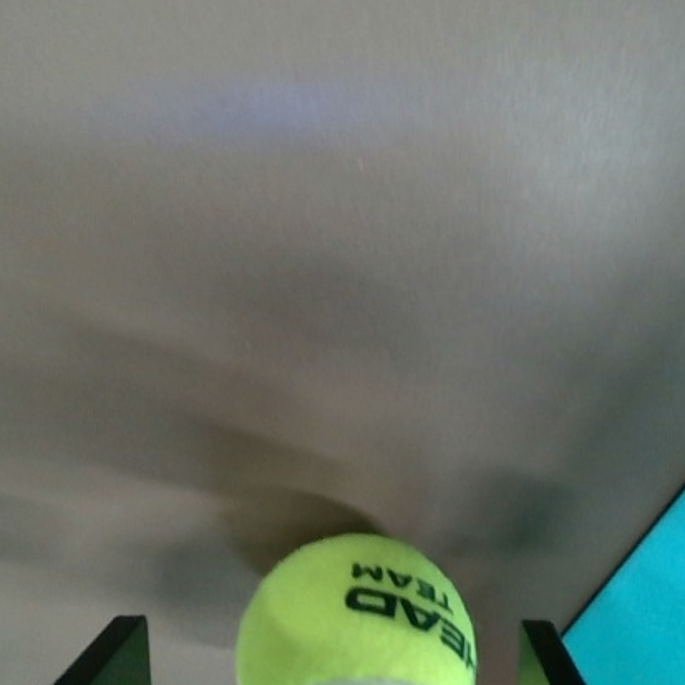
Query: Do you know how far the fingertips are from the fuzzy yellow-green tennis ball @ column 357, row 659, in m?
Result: roughly 0.035 m
